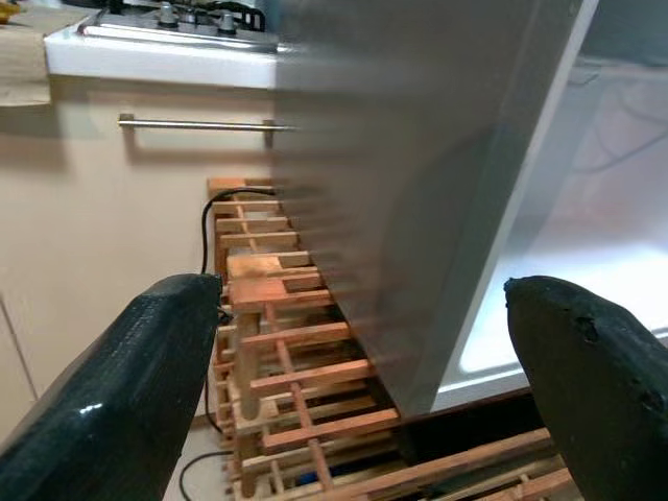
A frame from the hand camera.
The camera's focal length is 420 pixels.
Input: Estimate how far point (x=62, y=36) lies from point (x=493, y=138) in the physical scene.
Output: 51.2 cm.
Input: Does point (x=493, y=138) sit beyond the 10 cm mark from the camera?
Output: Yep.
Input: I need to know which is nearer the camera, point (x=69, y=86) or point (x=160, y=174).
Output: Point (x=69, y=86).
